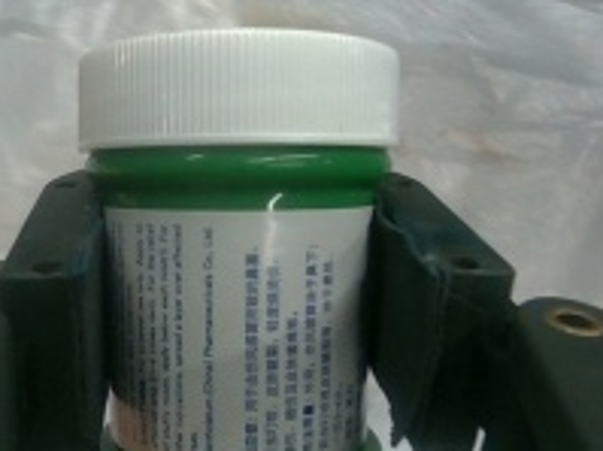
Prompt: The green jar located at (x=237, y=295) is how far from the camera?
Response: Looks like 9 centimeters.

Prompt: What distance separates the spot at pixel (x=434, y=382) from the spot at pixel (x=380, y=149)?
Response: Looks like 3 centimeters.

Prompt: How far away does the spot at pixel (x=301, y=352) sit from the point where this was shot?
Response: It's roughly 9 centimeters from the lens.

